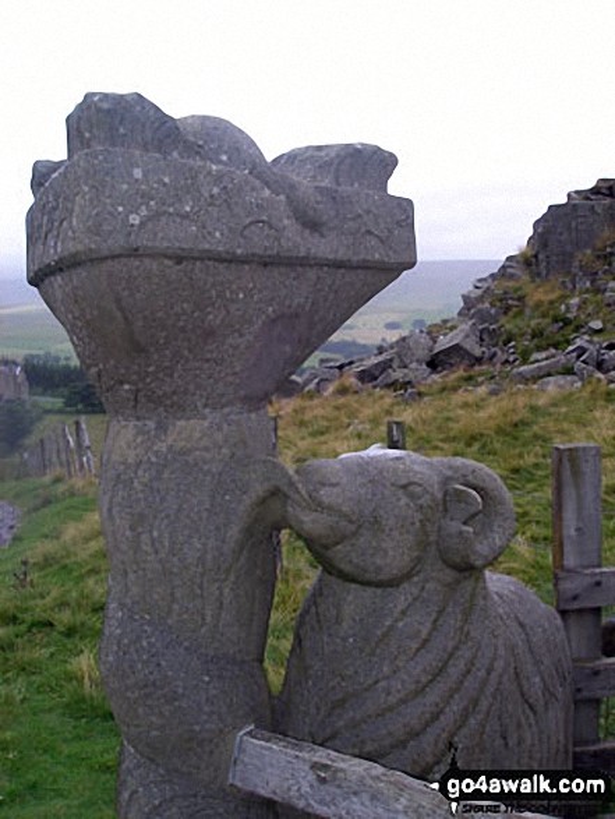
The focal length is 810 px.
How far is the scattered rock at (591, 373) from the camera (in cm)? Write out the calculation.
Edge pixels: (574, 367), (605, 379)
True size ≈ 43.2 cm
Size in pixels = √((605 − 574)² + (379 − 367)²) = 33 px
Distance = focal length × true size ÷ size in pixels = 810 × 43.2 ÷ 33 = 1060.4 cm
